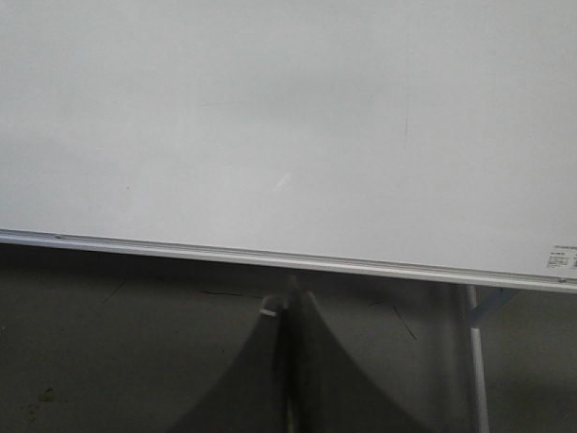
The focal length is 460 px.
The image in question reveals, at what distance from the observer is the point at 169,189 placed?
45.7cm

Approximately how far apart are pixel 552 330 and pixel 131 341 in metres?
0.988

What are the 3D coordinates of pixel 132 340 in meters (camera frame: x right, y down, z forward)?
(-0.382, 0.302, 1.147)

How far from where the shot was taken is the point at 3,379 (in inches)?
43.66

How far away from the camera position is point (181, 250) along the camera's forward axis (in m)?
0.493

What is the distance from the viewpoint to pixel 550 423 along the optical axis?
0.991 meters

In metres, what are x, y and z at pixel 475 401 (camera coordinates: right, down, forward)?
(0.379, 0.374, 0.967)

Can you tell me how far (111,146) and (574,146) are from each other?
0.411m

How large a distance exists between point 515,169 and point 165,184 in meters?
0.322

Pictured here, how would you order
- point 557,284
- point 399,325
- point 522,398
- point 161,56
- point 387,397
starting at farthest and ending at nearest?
1. point 399,325
2. point 522,398
3. point 557,284
4. point 161,56
5. point 387,397

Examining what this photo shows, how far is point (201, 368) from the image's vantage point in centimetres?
110.9

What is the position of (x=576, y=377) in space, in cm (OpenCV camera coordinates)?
(62.5, 35.0, 103.5)

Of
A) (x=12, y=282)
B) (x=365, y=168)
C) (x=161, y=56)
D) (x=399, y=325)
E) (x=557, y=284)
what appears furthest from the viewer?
(x=12, y=282)

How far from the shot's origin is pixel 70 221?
49.2 cm

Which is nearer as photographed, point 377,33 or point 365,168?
point 377,33

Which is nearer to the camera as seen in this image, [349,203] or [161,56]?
[161,56]

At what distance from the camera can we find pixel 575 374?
1.038 meters

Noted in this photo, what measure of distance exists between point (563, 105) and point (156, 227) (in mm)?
387

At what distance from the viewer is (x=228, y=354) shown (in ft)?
3.684

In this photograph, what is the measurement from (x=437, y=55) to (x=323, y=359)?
34.4cm

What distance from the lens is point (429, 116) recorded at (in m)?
0.394

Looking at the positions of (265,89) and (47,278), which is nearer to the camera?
(265,89)

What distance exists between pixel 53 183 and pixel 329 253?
0.947ft
